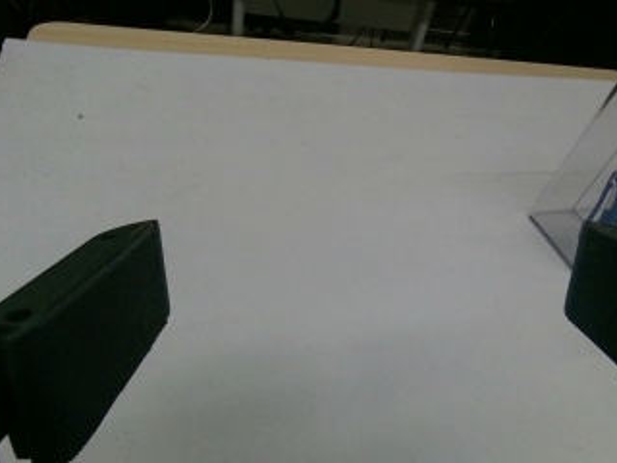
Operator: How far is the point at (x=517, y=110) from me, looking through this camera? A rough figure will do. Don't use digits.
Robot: forty centimetres
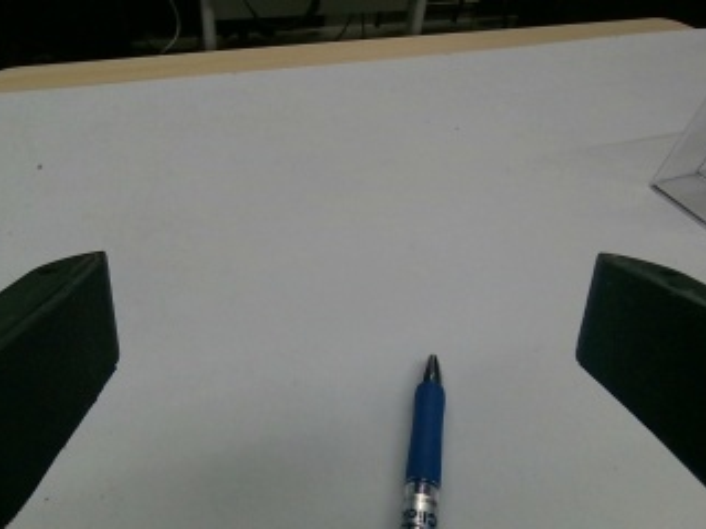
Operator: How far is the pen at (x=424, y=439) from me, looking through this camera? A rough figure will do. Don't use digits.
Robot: seventeen centimetres
